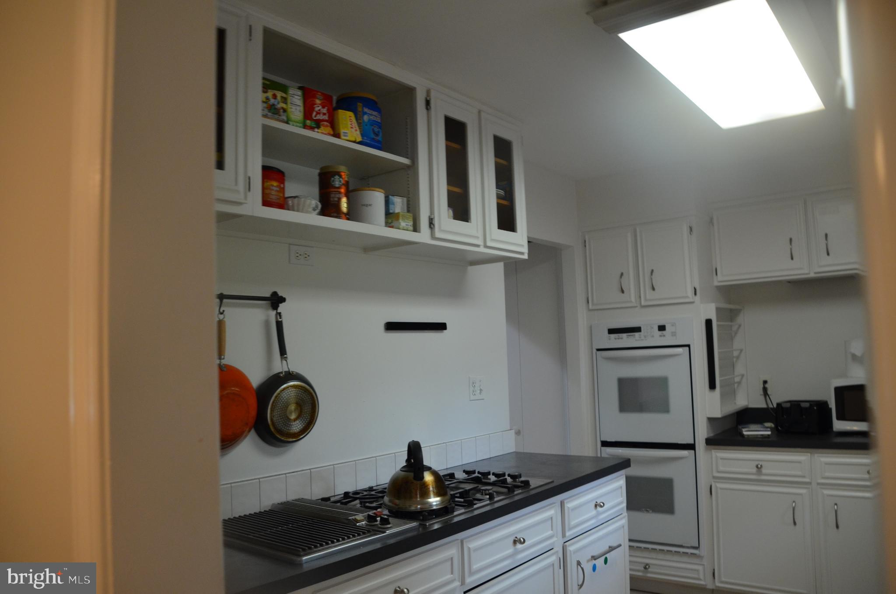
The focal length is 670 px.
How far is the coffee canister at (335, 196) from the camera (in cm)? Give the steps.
Edge pixels: (333, 165), (333, 218)
True size: about 18.2 cm
Size in pixels = 218 - 165 = 53 px
Depth = focal length * true size / size in pixels = 670 * 18.2 / 53 = 230.1 cm
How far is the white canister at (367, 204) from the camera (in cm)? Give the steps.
Edge pixels: (366, 187), (367, 224)
True size: about 13.4 cm
Size in pixels = sqrt((367 - 366)^2 + (224 - 187)^2) = 37 px
Depth = focal length * true size / size in pixels = 670 * 13.4 / 37 = 242.6 cm
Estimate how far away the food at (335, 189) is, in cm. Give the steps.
Edge pixels: (334, 165), (333, 218)
True size: about 18.3 cm
Size in pixels = sqrt((334 - 333)^2 + (218 - 165)^2) = 53 px
Depth = focal length * true size / size in pixels = 670 * 18.3 / 53 = 231.3 cm
